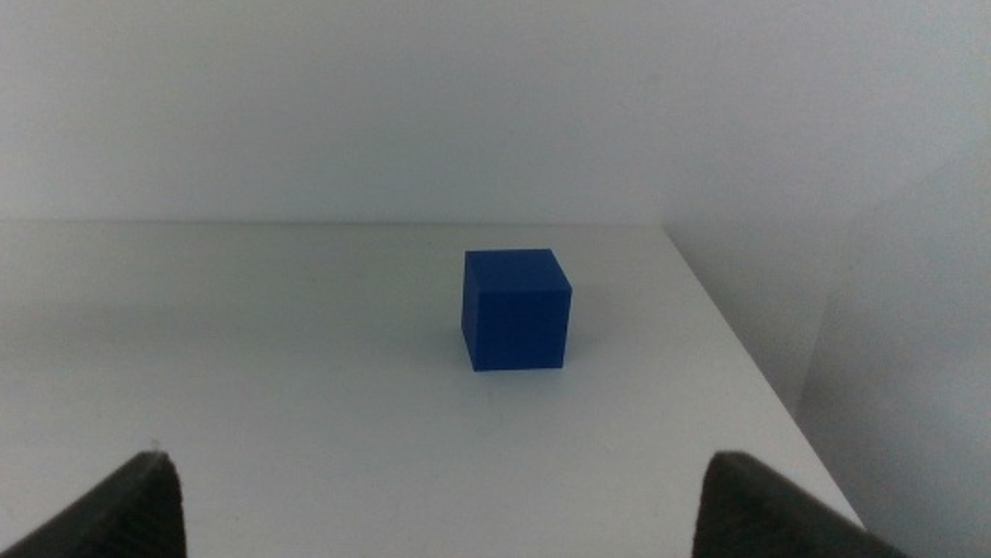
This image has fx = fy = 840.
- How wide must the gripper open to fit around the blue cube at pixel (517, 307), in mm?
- about 58 mm
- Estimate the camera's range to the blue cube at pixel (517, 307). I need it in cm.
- about 45.2 cm
